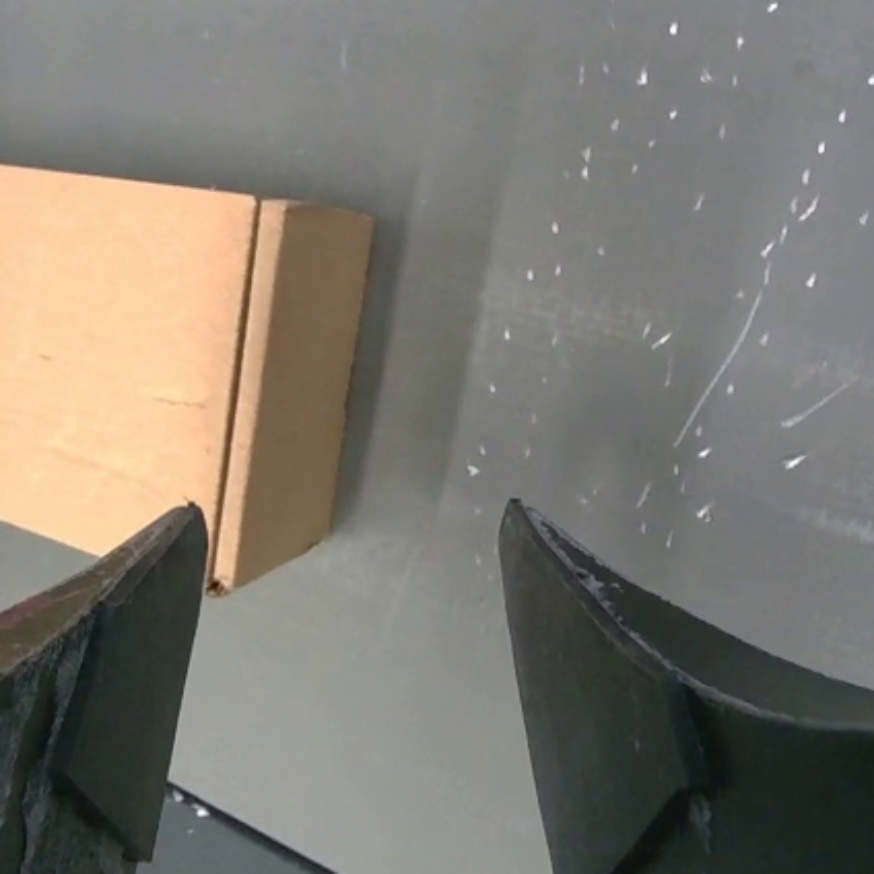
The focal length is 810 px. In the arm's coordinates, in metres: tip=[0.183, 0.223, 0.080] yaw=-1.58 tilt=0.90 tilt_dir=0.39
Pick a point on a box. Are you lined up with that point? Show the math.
Box: at (69, 355)
Going straight down, the gripper lands at: (473, 475)
Offset right in the image ≈ -0.086 m
Offset up in the image ≈ 0.030 m
Image right, in the arm's axes = (cos(yaw), sin(yaw)) = (cos(-1.58), sin(-1.58)) = (-0.009, -1.000)
Image up, in the arm's axes = (-sin(yaw), cos(yaw)) = (1.000, -0.009)
Move = offset right × image right + offset up × image up = -0.086 × (-0.009, -1.000) + 0.030 × (1.000, -0.009) = (0.031, 0.086) m
New position = tip + move = (0.183, 0.223) + (0.031, 0.086) = (0.214, 0.309) m
Distance to move = √(0.031² + 0.086²) = 0.091 m
Lined up (within 0.02 m)? 0.091 ≥ 0.02, so no
